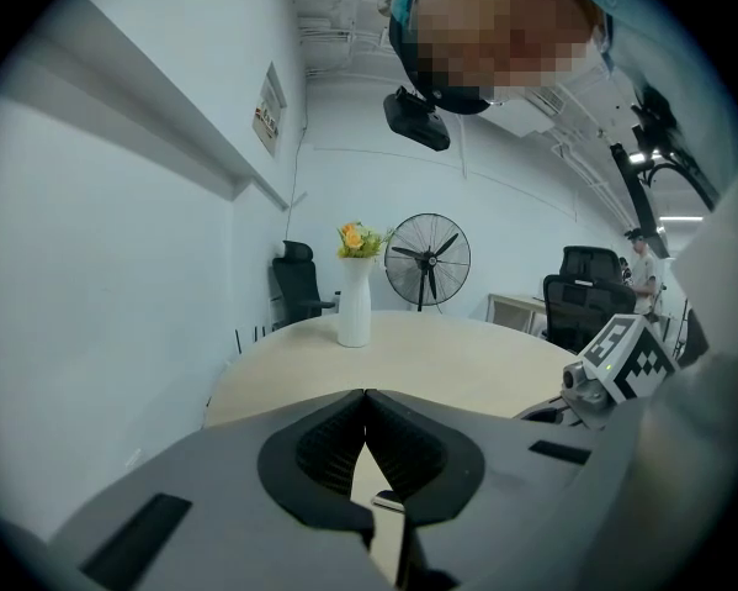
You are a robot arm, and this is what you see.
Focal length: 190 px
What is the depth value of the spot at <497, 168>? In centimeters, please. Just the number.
192
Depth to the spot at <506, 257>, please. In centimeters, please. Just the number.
215
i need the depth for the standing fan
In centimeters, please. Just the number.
159
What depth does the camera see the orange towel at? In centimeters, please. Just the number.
Orange towel not found
